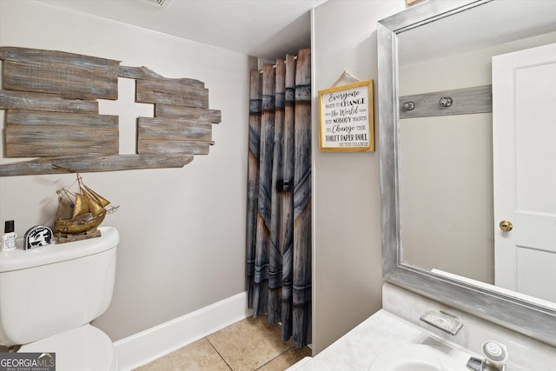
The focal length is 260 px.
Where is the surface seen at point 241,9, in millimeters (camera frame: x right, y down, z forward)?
(-205, -973, 1450)

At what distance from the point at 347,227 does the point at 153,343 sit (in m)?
1.57

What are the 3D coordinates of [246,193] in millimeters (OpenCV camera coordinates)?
(-275, 68, 2271)

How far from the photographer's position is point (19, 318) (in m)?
1.19

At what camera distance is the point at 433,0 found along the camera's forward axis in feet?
3.17

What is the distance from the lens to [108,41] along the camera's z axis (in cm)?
158

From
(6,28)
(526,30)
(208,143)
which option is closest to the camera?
(526,30)

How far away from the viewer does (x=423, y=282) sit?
1.02m

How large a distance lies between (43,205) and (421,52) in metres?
2.00

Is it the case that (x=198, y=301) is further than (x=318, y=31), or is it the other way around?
(x=198, y=301)

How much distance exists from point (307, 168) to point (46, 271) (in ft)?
4.87

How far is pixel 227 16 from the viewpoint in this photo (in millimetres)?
1521

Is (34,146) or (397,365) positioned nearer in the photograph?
(397,365)

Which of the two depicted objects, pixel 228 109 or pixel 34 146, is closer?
pixel 34 146

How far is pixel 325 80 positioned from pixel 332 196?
628 millimetres

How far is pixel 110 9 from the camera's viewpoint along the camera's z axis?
1458mm

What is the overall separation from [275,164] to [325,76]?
2.48ft

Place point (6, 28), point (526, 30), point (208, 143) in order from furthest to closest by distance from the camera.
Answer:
point (208, 143) > point (6, 28) > point (526, 30)

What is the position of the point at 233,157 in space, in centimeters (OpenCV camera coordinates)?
(-37, -23, 217)

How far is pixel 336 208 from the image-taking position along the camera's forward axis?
139cm

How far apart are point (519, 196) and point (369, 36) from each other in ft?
2.85

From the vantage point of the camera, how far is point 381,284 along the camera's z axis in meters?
1.20

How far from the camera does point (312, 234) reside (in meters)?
1.57
